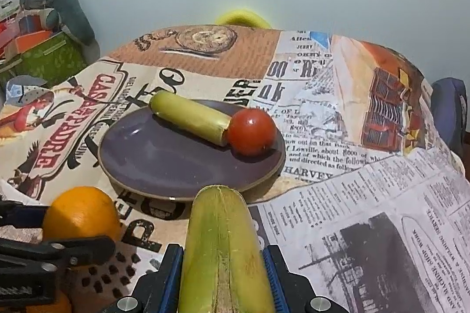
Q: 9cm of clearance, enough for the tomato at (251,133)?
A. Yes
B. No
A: A. Yes
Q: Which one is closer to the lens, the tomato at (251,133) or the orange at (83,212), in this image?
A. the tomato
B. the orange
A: B. the orange
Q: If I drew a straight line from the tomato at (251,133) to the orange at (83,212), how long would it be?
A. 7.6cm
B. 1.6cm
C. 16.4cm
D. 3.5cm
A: C. 16.4cm
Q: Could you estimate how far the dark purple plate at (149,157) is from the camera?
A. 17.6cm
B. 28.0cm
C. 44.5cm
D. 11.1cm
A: B. 28.0cm
